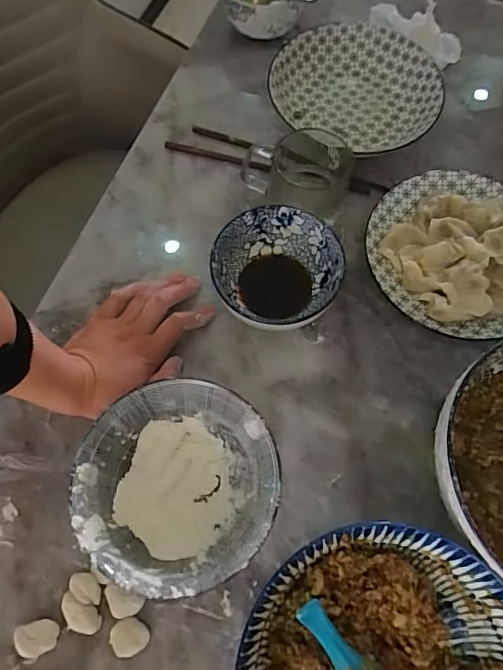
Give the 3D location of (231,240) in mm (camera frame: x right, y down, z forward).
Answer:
(-20, -94, 489)

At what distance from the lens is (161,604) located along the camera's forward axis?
0.410 m

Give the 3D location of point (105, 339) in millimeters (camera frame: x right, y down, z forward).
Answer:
(-140, 5, 471)

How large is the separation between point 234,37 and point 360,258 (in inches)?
14.05

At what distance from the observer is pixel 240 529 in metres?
0.393

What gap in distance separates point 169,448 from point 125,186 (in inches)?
12.13

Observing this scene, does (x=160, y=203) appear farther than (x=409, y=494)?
Yes

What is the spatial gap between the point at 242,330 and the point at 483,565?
28.7 centimetres

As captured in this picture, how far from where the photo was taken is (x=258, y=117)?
0.642 metres

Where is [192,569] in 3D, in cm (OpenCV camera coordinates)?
(-4.5, 18.0, 37.7)

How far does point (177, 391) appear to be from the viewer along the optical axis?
0.407m

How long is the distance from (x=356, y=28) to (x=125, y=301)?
1.473ft

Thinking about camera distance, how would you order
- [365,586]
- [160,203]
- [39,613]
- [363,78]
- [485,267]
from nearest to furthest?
[365,586]
[39,613]
[485,267]
[160,203]
[363,78]

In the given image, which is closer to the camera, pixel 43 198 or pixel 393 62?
pixel 393 62

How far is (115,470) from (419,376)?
301 mm

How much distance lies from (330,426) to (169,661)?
0.238m

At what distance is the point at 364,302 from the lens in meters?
0.517

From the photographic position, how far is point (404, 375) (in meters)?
0.490

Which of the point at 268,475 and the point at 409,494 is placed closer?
the point at 268,475

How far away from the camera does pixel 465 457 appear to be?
0.417 m

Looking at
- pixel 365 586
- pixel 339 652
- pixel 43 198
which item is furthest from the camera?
pixel 43 198

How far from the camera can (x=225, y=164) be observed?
22.89 inches

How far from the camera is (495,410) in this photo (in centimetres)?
43.8
